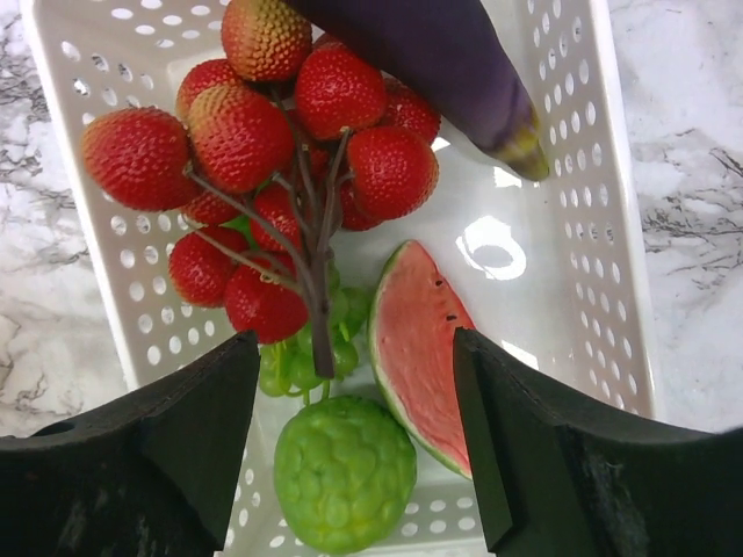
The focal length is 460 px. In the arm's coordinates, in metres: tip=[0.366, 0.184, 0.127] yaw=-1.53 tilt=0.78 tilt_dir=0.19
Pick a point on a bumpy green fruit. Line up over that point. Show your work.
Bumpy green fruit: pixel (346, 464)
Spot straight below the gripper: (387, 306)
Error right in the picture ≈ -0.017 m
Error up in the picture ≈ -0.069 m
Picture right, in the arm's axes = (cos(yaw), sin(yaw)) = (cos(-1.53), sin(-1.53)) = (0.041, -0.999)
Picture up, in the arm's axes = (-sin(yaw), cos(yaw)) = (0.999, 0.041)
Move = error right × picture right + error up × picture up = -0.017 × (0.041, -0.999) + (-0.069) × (0.999, 0.041) = (-0.070, 0.014) m
New position = tip + move = (0.366, 0.184) + (-0.070, 0.014) = (0.296, 0.198) m
Distance to move = √((-0.070)² + 0.014²) = 0.071 m
Lined up before moving (within 0.02 m)? 0.071 ≥ 0.02, so no
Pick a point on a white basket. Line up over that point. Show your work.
White basket: pixel (563, 301)
Spot straight below the gripper: (387, 306)
Error right in the picture ≈ 0.090 m
Error up in the picture ≈ -0.002 m
Picture right, in the arm's axes = (cos(yaw), sin(yaw)) = (cos(-1.53), sin(-1.53)) = (0.041, -0.999)
Picture up, in the arm's axes = (-sin(yaw), cos(yaw)) = (0.999, 0.041)
Move = error right × picture right + error up × picture up = 0.090 × (0.041, -0.999) + (-0.002) × (0.999, 0.041) = (0.002, -0.090) m
New position = tip + move = (0.366, 0.184) + (0.002, -0.090) = (0.368, 0.094) m
Distance to move = √(0.002² + (-0.090)²) = 0.090 m
Lined up before moving (within 0.02 m)? 0.090 ≥ 0.02, so no
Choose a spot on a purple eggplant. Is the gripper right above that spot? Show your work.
Purple eggplant: pixel (439, 45)
Spot straight below the gripper: (387, 306)
Error right in the picture ≈ 0.027 m
Error up in the picture ≈ 0.102 m
Picture right, in the arm's axes = (cos(yaw), sin(yaw)) = (cos(-1.53), sin(-1.53)) = (0.041, -0.999)
Picture up, in the arm's axes = (-sin(yaw), cos(yaw)) = (0.999, 0.041)
Move = error right × picture right + error up × picture up = 0.027 × (0.041, -0.999) + 0.102 × (0.999, 0.041) = (0.103, -0.023) m
New position = tip + move = (0.366, 0.184) + (0.103, -0.023) = (0.469, 0.161) m
Distance to move = √(0.103² + (-0.023)²) = 0.106 m
Lined up (within 0.02 m)? 0.106 ≥ 0.02, so no
